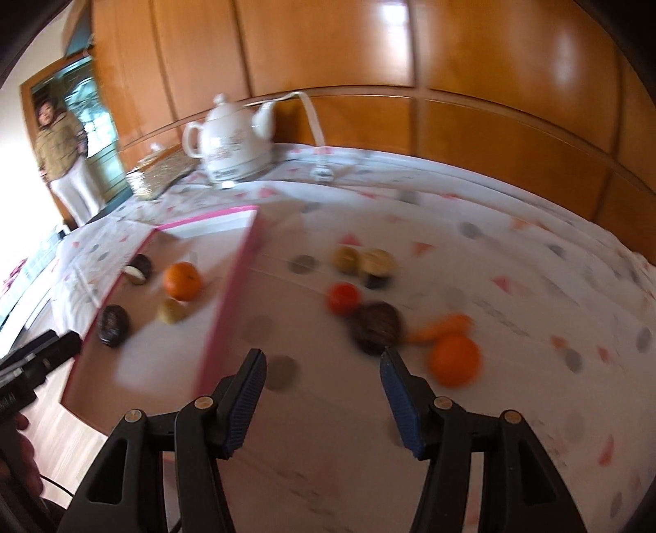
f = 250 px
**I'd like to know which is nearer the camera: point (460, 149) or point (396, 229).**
point (396, 229)

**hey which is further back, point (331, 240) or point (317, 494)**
point (331, 240)

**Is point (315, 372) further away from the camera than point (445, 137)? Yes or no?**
no

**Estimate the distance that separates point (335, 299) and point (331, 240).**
103 millimetres

